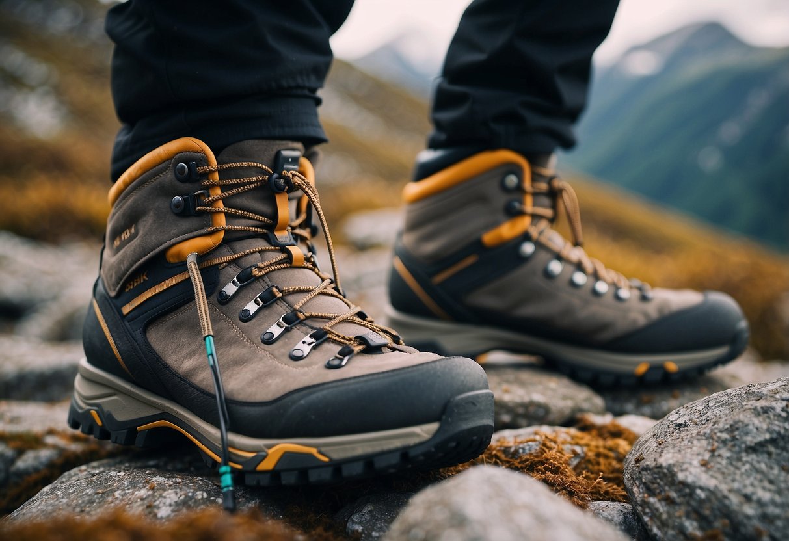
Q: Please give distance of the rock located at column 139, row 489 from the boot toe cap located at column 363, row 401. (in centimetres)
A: About 18.0 cm.
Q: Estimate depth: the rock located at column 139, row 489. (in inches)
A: Maybe 18.5 in.
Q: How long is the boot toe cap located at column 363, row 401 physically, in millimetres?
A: It comes to about 171 mm.
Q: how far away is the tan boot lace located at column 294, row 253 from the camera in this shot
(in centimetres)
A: That's 51.8 cm.
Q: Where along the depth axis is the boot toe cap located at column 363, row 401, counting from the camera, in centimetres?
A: Approximately 43.3 cm.
